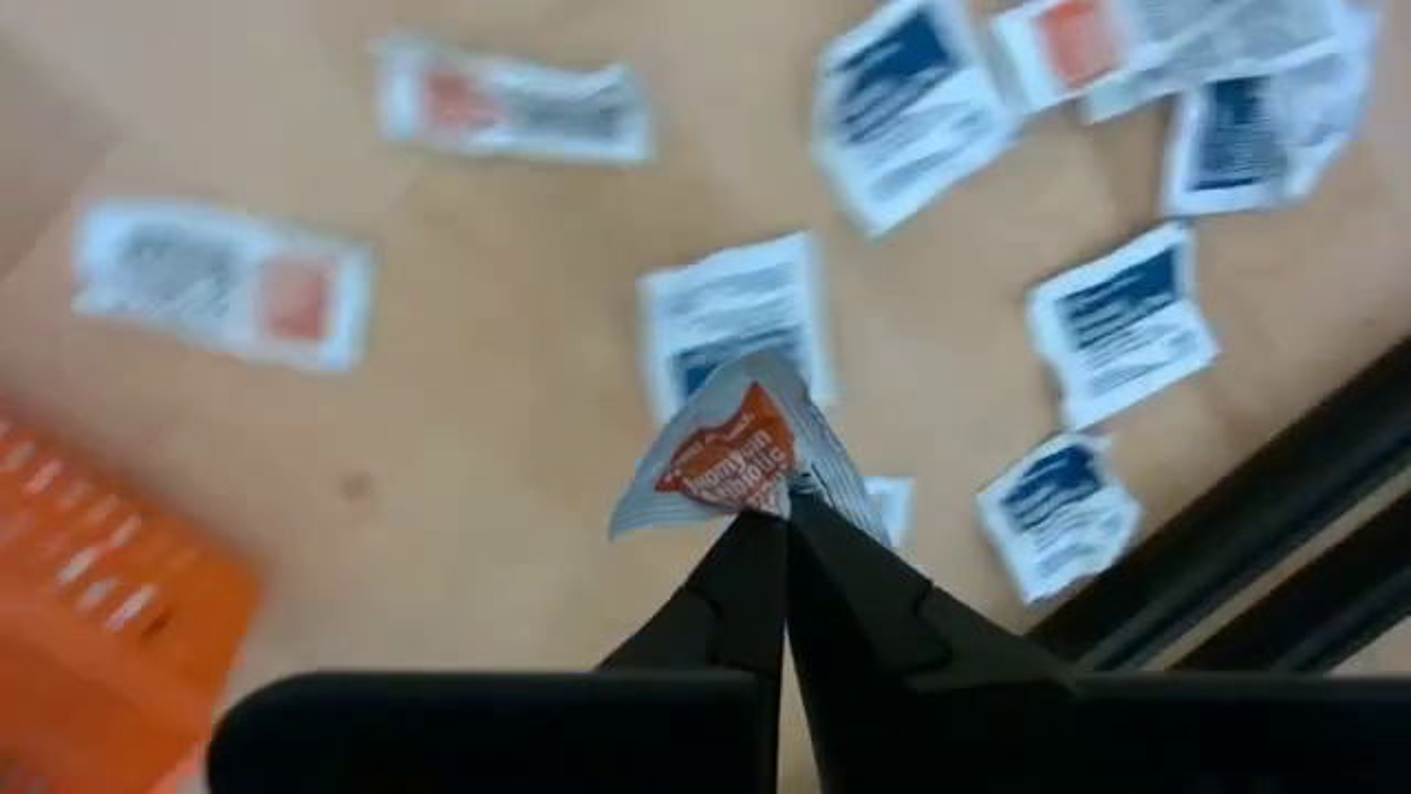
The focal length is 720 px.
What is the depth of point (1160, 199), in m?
0.198
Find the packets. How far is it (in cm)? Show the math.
Pixel: (1125, 327)
Edges: (1048, 363), (1193, 292)
Apparent size = sqrt((1193 - 1048)**2 + (363 - 292)**2) = 161 px
Physical size ~ 4.7 cm
Depth = focal length * physical size / apparent size = 720 * 4.7 / 161 = 21.0 cm
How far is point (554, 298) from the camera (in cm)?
18.7
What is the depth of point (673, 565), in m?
0.219
